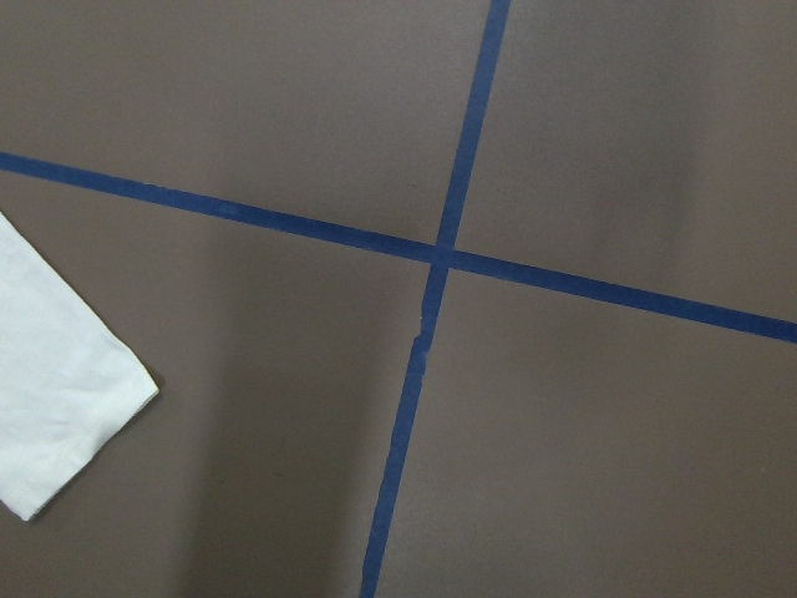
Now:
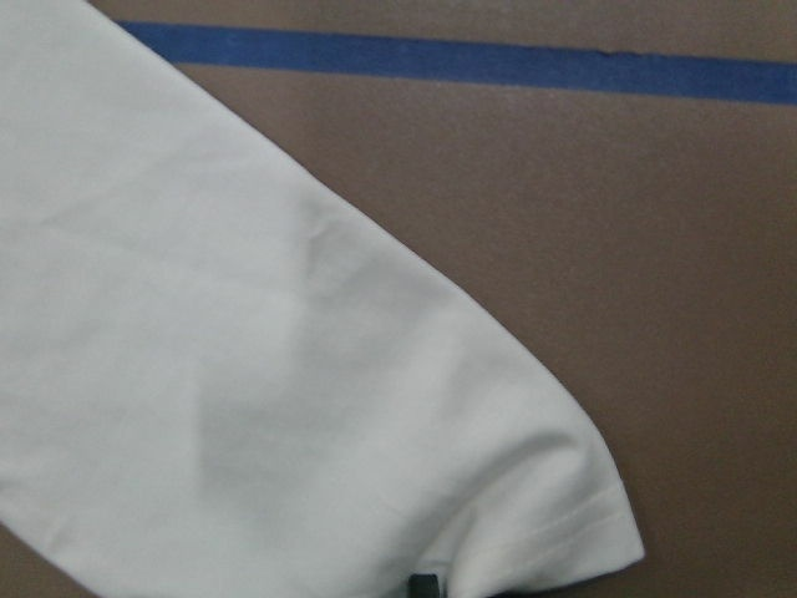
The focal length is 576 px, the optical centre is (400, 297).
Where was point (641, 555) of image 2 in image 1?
[142, 409]
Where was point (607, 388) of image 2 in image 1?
[135, 333]
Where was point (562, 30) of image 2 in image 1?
[131, 170]
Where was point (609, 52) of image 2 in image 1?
[150, 183]
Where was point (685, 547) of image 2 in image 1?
[162, 409]
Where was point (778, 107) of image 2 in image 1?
[219, 217]
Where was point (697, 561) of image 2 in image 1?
[167, 415]
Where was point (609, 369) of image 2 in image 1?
[137, 325]
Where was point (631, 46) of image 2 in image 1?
[159, 181]
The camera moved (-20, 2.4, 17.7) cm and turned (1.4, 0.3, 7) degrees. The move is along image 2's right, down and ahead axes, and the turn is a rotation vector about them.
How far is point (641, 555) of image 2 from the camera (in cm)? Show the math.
Same point in image 1: (142, 409)
Lens distortion: small
Corrected for the turn = (142, 409) rotated by (-1.4, -0.3, -7) degrees = (153, 455)
Parallax in x = 153 - 641 = -488 px
Pixels from centre = 153 - 400 = -247 px
Depth = (focal length · move right - pixels from centre · move ahead) / parallax = (576 · (-20) - (-247) · 17.7) / (-488) = (-11520 - (-4371.9)) / (-488) = -7148.1 / (-488) = 14.6 cm
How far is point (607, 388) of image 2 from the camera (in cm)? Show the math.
Same point in image 1: (135, 333)
Lens distortion: small
Corrected for the turn = (135, 333) rotated by (-1.4, -0.3, -7) degrees = (138, 380)
Parallax in x = 138 - 607 = -469 px
Pixels from centre = 138 - 400 = -262 px
Depth = (focal length · move right - pixels from centre · move ahead) / parallax = (576 · (-20) - (-262) · 17.7) / (-469) = (-11520 - (-4637.4)) / (-469) = -6882.6 / (-469) = 14.7 cm
